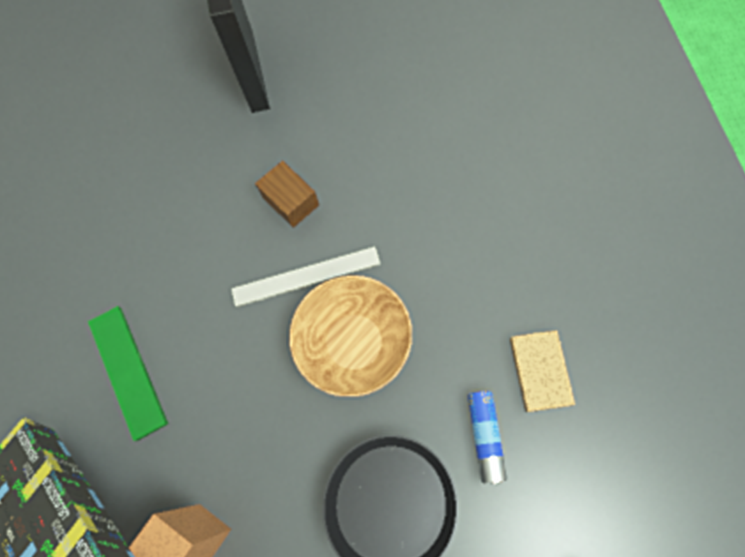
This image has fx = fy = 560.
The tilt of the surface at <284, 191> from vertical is 90°.
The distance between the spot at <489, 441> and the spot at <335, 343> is 0.15 m.
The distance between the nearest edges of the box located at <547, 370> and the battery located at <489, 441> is 0.03 m.
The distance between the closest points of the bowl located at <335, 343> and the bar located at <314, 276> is 0.03 m.
